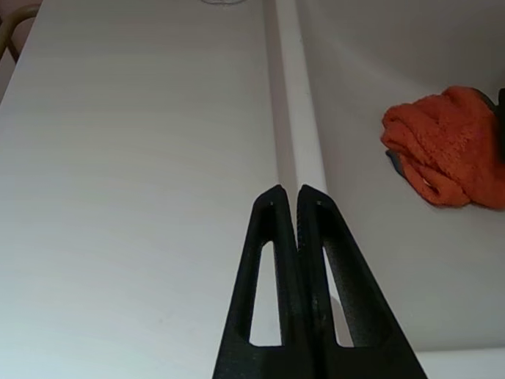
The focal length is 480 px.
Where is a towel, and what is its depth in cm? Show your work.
Pixel: (440, 129)
Edges: (419, 99), (491, 208)
Size in the image = sqrt((491 - 419)^2 + (208 - 99)^2) = 131 px
Physical size ≈ 10.6 cm
Depth = focal length * physical size / size in the image = 480 * 10.6 / 131 = 38.8 cm
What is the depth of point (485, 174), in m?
0.368
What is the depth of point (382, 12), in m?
0.426
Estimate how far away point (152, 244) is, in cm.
32.2
